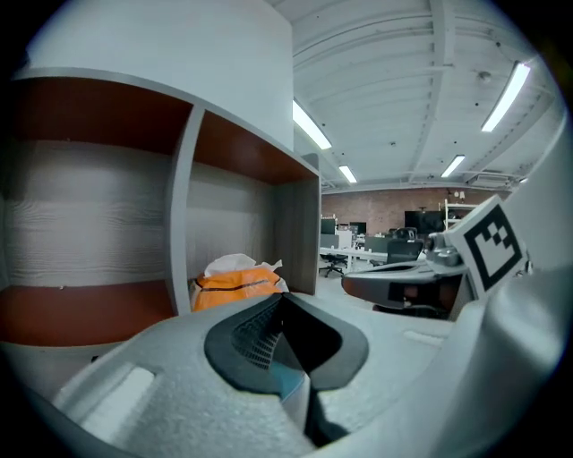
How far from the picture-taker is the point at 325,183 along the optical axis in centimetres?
420.4

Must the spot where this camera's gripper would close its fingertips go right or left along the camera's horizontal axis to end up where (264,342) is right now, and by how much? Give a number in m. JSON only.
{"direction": "left", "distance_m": 0.022}

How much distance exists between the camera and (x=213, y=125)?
0.12m

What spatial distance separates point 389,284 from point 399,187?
4.99 metres

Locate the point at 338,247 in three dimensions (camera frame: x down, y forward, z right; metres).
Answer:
(0.343, 2.224, 0.931)

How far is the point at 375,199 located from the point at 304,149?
2855 mm

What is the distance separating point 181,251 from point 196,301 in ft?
0.34

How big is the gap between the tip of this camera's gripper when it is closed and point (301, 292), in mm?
211

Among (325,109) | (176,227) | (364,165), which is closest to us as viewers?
(176,227)

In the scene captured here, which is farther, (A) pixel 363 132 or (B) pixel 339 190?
(B) pixel 339 190

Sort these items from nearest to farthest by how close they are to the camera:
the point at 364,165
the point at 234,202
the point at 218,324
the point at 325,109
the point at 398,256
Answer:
the point at 218,324 → the point at 234,202 → the point at 398,256 → the point at 325,109 → the point at 364,165

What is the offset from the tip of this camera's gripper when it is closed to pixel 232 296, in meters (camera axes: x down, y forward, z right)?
(0.040, 0.055, -0.079)

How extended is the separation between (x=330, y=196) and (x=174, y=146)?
494.9 centimetres

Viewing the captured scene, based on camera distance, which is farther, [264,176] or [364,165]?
[364,165]

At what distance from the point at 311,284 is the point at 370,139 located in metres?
3.01

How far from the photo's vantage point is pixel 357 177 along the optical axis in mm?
3731

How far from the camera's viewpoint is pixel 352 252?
75.84 inches

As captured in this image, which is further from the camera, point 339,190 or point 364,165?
point 339,190

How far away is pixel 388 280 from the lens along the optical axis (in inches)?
4.08

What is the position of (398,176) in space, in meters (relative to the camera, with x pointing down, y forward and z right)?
(-1.542, 3.243, 3.452)

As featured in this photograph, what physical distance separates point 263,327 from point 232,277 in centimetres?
11.7

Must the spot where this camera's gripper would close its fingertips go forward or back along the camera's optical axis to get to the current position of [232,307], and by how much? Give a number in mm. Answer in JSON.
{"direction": "back", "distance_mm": 28}

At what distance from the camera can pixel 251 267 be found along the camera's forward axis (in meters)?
0.20

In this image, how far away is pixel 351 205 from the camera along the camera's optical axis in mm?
4263

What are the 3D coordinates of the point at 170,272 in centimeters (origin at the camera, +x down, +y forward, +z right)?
(3.8, 9.1, -9.6)

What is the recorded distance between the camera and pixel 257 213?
1.048 ft

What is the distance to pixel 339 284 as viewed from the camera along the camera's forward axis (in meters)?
2.48
